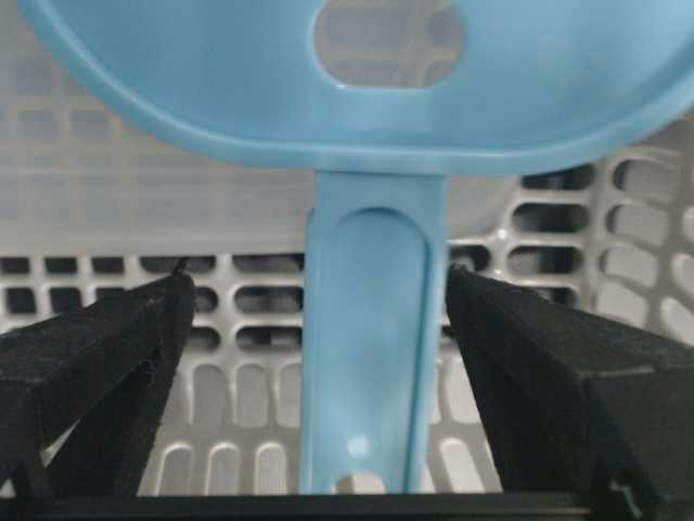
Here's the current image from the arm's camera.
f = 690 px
distance camera the point at [155, 22]
[A] 0.051 metres [B] 0.110 metres [C] 0.024 metres [D] 0.011 metres
-> B
What's the distance to the point at [618, 314] from the camera position?
[A] 0.471 metres [B] 0.217 metres [C] 0.320 metres
-> B
which is nearer, the point at [34, 88] or the point at [371, 416]
[A] the point at [371, 416] [B] the point at [34, 88]
-> A
Say the depth of the point at [611, 25].
[A] 0.051 metres [B] 0.012 metres [C] 0.025 metres [D] 0.106 metres
-> D
